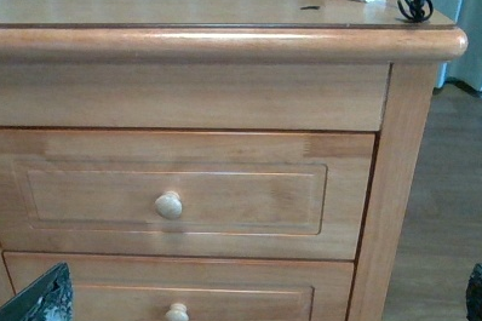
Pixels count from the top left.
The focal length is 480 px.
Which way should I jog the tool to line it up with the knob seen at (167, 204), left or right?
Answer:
For the knob seen at (167, 204), it's left.
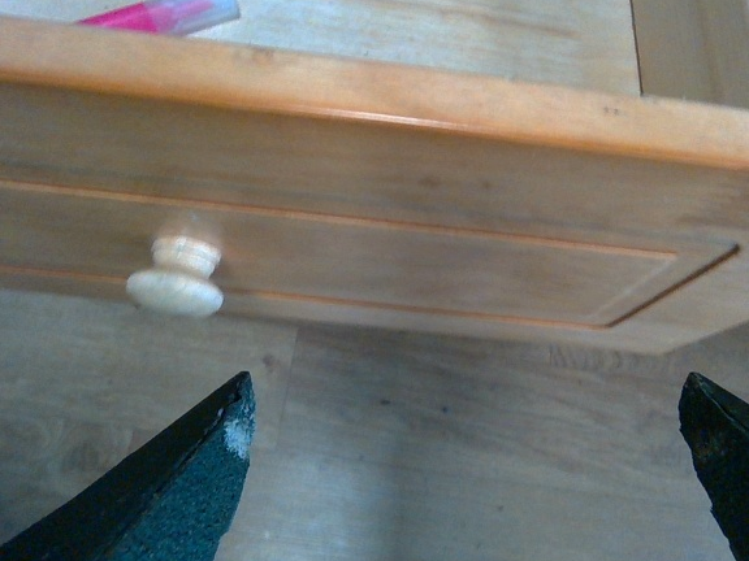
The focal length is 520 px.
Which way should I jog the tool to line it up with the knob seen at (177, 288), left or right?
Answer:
For the knob seen at (177, 288), it's left.
